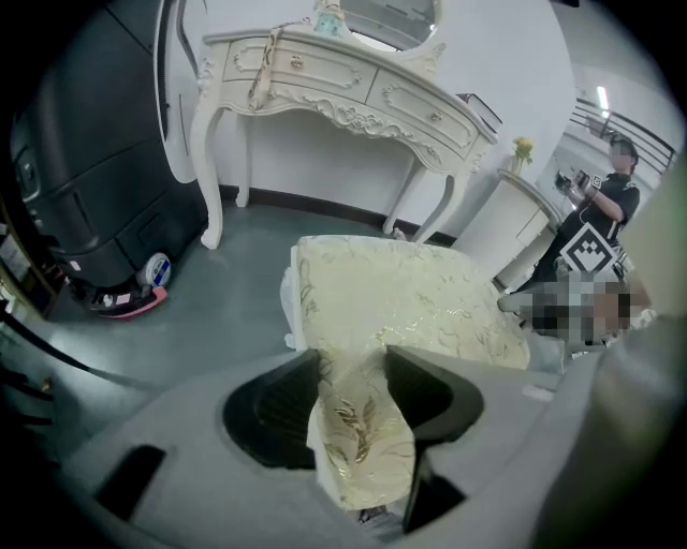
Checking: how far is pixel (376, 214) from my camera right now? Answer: 42.4 in
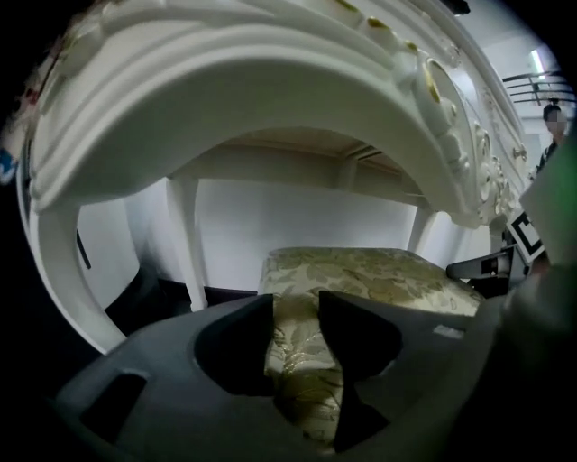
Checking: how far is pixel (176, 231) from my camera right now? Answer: 13.5 in
